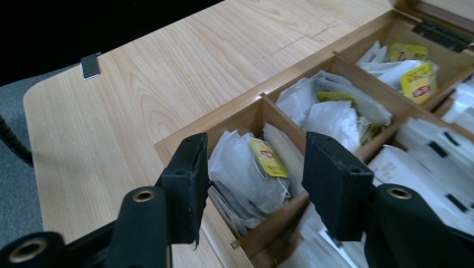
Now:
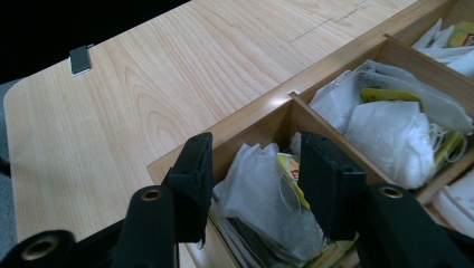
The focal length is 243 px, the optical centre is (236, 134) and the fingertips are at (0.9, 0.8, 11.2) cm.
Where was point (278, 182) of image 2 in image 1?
[251, 159]
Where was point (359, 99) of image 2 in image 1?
[315, 100]
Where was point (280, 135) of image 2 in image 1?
[255, 126]
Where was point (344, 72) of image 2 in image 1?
[302, 78]
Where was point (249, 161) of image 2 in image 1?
[229, 142]
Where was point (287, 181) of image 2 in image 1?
[257, 158]
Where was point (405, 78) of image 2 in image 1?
[345, 84]
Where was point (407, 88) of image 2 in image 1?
[345, 91]
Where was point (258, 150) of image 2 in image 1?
[236, 134]
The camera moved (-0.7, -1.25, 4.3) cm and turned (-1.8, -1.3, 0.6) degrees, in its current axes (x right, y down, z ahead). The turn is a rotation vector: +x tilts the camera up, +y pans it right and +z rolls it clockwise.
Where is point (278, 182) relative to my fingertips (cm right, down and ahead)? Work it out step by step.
Match in image 1: (251, 159)
Lens distortion: small
With the camera's turn undone = (251, 159) rotated by (1.8, 1.3, -0.6) degrees = (257, 151)
Shift in y = 151 - 182 = -31 px
Pixels from centre = 151 - 134 = 17 px
Depth = (focal length * move down - pixels from centre * move ahead) / shift = (243 * (-1.25) - 17 * 4.3) / (-31) = (-303.75 - 73.1) / (-31) = -376.85 / (-31) = 12.2 cm
Right of the camera = (x - centre x) * depth / focal length = (278 - 236) * 12.2 / 243 = 2.1 cm
Down from the camera = (y - centre y) * depth / focal length = (182 - 134) * 12.2 / 243 = 2.4 cm
From the fingertips = (right, down, depth) - fingertips = (2.1, 2.4, 12.2) - (0.9, 0.8, 11.2) = (1.2, 1.6, 1.0) cm
Would closing now pinch that exact spot? no
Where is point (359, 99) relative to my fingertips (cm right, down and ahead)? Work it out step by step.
Match in image 1: (315, 100)
Lens distortion: small
With the camera's turn undone = (315, 100) rotated by (1.8, 1.3, -0.6) degrees = (321, 91)
Shift in x = 321 - 359 = -38 px
Pixels from centre = 321 - 236 = 85 px
Depth = (focal length * move right - pixels from centre * move ahead) / shift = (243 * (-0.7) - 85 * 4.3) / (-38) = (-170.1 - 365.5) / (-38) = -535.6 / (-38) = 14.1 cm
Right of the camera = (x - centre x) * depth / focal length = (359 - 236) * 14.1 / 243 = 7.1 cm
Down from the camera = (y - centre y) * depth / focal length = (99 - 134) * 14.1 / 243 = -2.0 cm
From the fingertips = (right, down, depth) - fingertips = (7.1, -2.0, 14.1) - (0.9, 0.8, 11.2) = (6.2, -2.8, 2.9) cm
Would closing now pinch that exact spot? no
